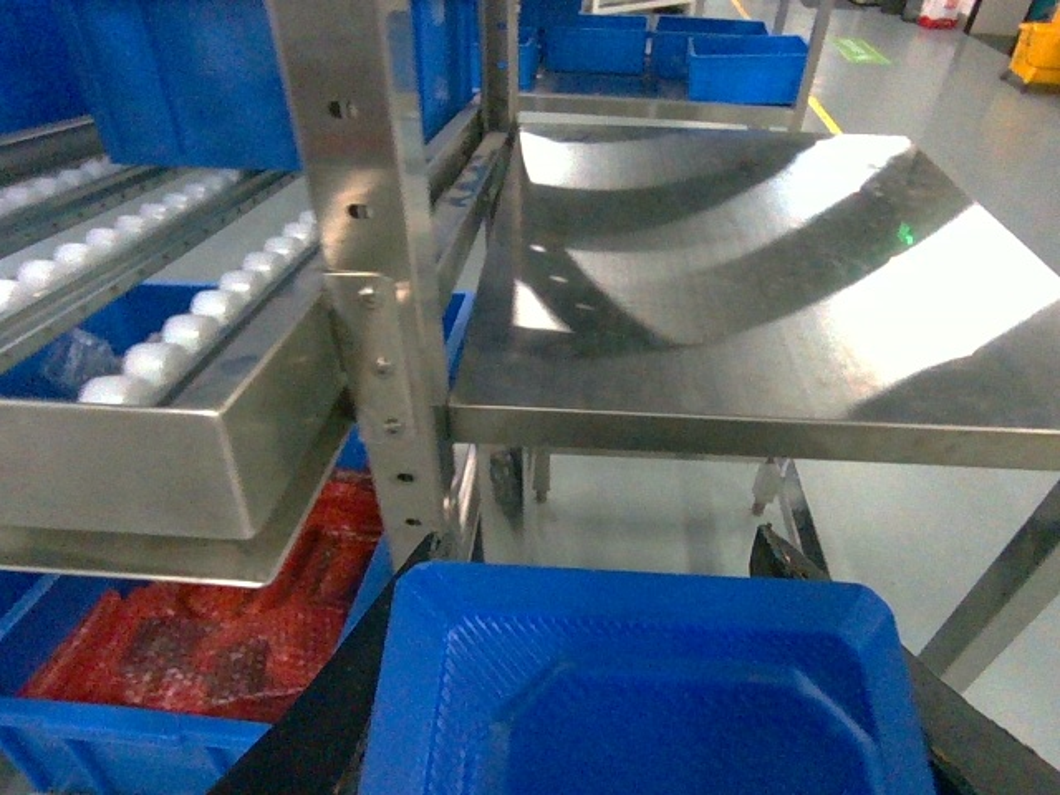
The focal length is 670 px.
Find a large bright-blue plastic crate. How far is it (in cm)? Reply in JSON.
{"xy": [532, 679], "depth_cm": 6.0}
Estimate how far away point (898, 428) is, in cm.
46.2
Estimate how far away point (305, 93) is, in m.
0.298
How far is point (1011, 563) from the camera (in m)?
0.607
